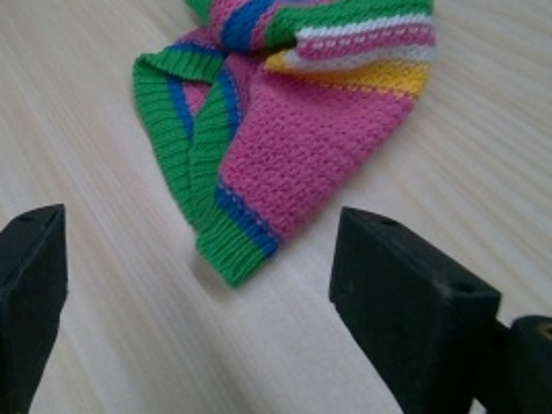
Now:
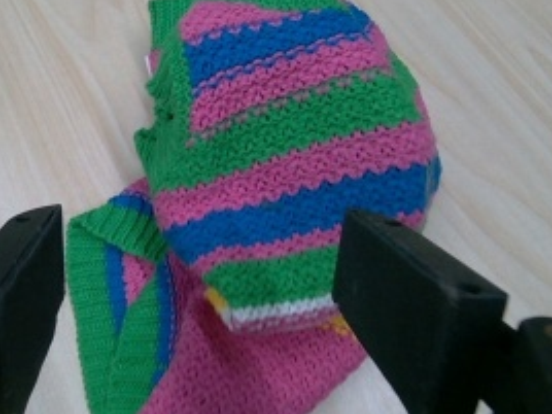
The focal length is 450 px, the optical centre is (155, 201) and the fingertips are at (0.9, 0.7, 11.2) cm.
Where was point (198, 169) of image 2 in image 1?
out of view
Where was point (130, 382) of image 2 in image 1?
[209, 161]
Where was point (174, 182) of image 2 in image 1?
out of view
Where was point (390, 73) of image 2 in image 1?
out of view
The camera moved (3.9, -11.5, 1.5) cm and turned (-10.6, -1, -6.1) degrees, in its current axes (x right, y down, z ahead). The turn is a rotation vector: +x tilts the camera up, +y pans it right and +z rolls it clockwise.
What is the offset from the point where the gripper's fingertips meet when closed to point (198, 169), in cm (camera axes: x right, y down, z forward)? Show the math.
Match in image 1: out of view, so can't triangulate
Estimated depth: about 14.4 cm
Right of the camera = (x - centre x) * depth / focal length = (198 - 155) * 14.4 / 450 = 1.4 cm
Down from the camera = (y - centre y) * depth / focal length = (169 - 201) * 14.4 / 450 = -1.0 cm
Offset = (right, down, depth) - fingertips = (1.4, -1.0, 14.4) - (0.9, 0.7, 11.2) = (0.5, -1.7, 3.2) cm
Between the fingers? no
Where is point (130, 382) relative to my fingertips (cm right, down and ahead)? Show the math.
Match in image 1: (209, 161)
Lens distortion: small
Without the rotation = (209, 161) rotated by (10.6, 1, 6.1) degrees = (228, 81)
Disparity in y = 81 - 382 = -301 px
Pixels from centre = 81 - 201 = -120 px
Depth = (focal length * move down - pixels from centre * move ahead) / disparity = (450 * (-11.5) - (-120) * 1.5) / (-301) = (-5175 - (-180)) / (-301) = -4995 / (-301) = 16.6 cm
Right of the camera = (x - centre x) * depth / focal length = (130 - 155) * 16.6 / 450 = -0.9 cm
Down from the camera = (y - centre y) * depth / focal length = (382 - 201) * 16.6 / 450 = 6.7 cm
Offset = (right, down, depth) - fingertips = (-0.9, 6.7, 16.6) - (0.9, 0.7, 11.2) = (-1.8, 6.0, 5.4) cm
Between the fingers? no
